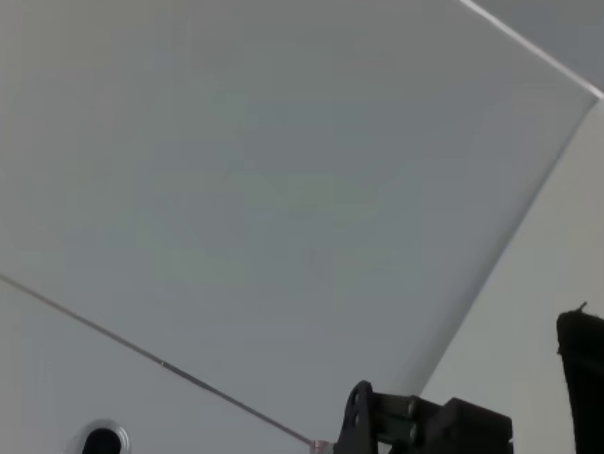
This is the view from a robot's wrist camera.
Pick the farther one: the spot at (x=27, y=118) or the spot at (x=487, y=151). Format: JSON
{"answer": "spot at (x=487, y=151)"}
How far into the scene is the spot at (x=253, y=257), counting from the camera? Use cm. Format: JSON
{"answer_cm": 72.4}
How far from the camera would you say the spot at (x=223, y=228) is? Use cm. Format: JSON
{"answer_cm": 71.4}
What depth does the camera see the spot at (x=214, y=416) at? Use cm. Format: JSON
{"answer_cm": 72.5}
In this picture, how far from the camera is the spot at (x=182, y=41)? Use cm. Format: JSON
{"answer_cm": 68.8}
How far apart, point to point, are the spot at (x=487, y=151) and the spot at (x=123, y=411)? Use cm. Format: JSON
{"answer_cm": 39.4}
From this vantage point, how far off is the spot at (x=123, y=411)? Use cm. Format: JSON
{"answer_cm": 70.3}
